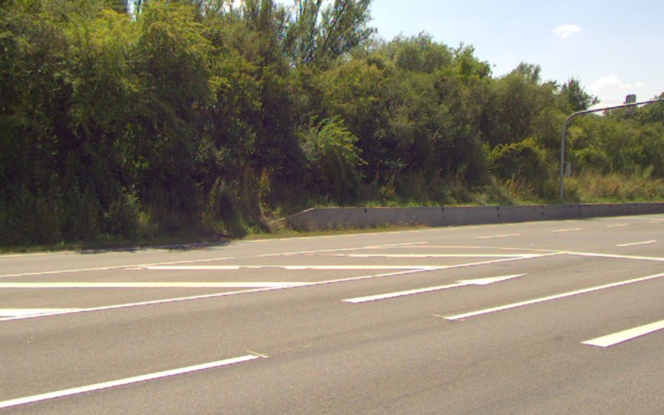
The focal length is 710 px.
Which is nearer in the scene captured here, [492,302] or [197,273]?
[492,302]

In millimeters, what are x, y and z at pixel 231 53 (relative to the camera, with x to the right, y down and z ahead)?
(-3837, -5624, 26792)

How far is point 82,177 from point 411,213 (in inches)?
566

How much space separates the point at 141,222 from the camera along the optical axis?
21108 mm

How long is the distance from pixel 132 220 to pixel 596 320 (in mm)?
15410

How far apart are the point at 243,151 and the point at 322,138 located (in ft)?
12.2

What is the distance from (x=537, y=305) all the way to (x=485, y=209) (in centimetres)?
2618

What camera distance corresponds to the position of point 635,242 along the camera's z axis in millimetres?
19701

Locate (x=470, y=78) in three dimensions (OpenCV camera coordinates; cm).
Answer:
(744, -679, 3952)

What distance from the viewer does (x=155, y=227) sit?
69.3ft

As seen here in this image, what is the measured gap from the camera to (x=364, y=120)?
107 feet

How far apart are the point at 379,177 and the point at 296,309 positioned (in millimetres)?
24604

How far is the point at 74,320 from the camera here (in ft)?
25.3

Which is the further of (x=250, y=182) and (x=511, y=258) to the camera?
(x=250, y=182)

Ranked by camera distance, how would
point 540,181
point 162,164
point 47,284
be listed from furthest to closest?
1. point 540,181
2. point 162,164
3. point 47,284

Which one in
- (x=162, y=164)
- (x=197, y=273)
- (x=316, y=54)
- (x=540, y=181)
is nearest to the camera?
(x=197, y=273)

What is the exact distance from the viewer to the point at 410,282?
36.5 ft

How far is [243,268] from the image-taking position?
1246 centimetres

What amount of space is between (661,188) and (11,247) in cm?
5562

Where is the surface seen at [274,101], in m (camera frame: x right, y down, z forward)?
(-2.34, -4.12, 28.57)

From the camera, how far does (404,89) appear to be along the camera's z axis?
33791mm

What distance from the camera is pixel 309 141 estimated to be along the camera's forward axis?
92.0ft

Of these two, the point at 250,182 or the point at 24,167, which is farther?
the point at 250,182
